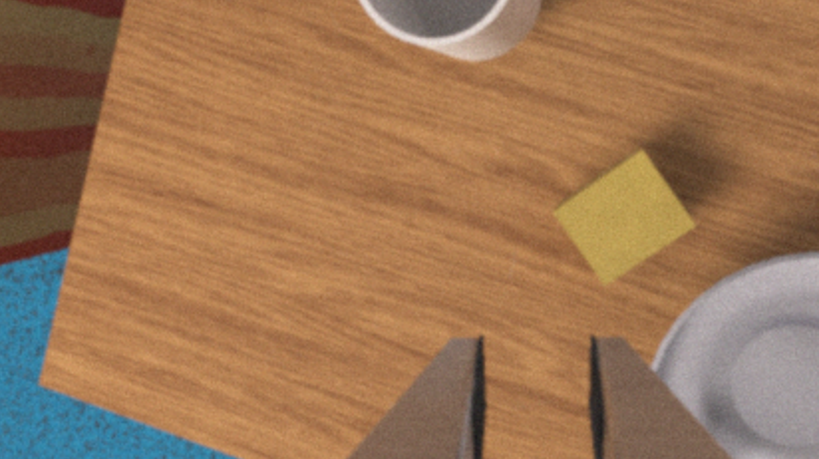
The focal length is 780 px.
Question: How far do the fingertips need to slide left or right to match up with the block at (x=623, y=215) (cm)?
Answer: 4.8 cm to the right

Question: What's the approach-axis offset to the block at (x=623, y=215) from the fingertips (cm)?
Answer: About 25.3 cm

